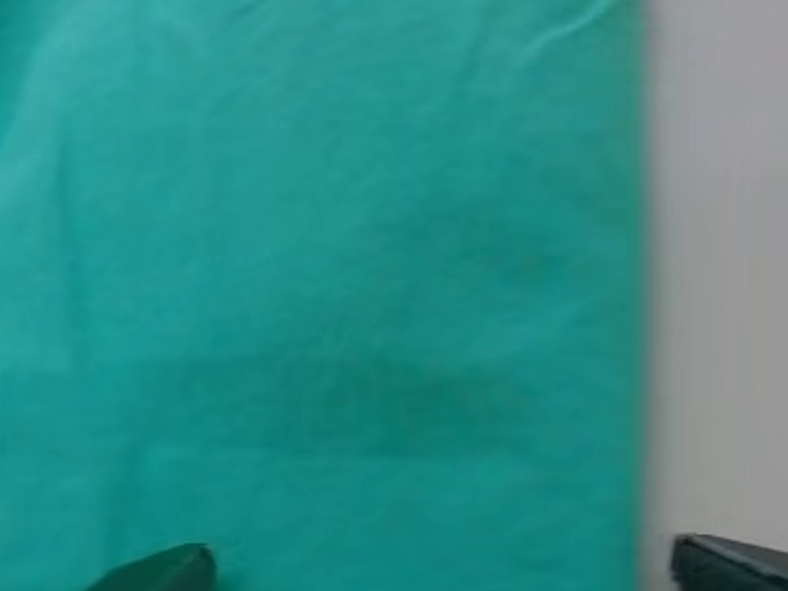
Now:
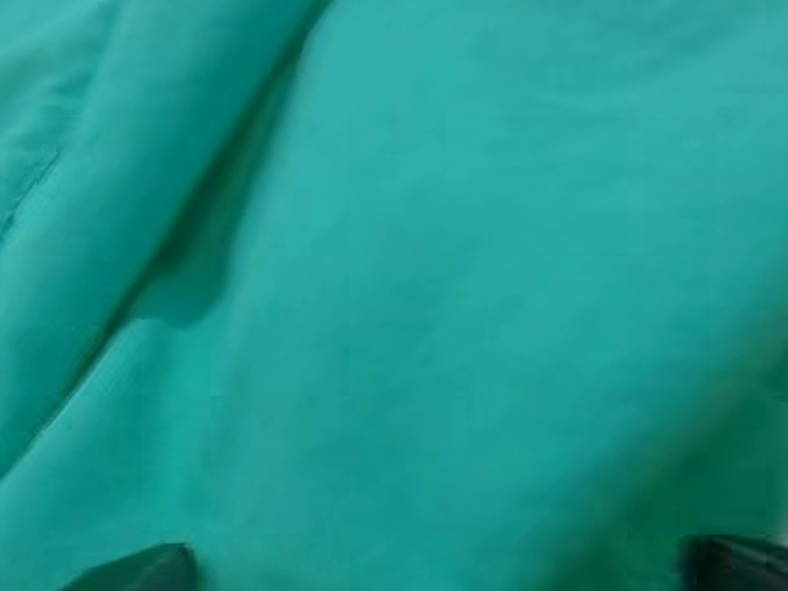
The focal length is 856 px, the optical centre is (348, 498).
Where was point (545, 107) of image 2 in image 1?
out of view
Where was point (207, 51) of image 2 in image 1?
out of view
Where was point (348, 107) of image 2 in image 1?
out of view
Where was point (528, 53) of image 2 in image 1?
out of view
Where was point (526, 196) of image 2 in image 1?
out of view
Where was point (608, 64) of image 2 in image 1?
out of view
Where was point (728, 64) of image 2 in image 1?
out of view
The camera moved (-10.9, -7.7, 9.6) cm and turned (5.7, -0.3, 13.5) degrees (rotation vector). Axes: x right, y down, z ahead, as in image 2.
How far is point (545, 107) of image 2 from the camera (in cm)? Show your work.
Same point in image 1: out of view, so can't triangulate
Depth ≈ 8.7 cm
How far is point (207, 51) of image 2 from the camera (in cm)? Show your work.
Same point in image 1: out of view, so can't triangulate
Depth ≈ 10.5 cm
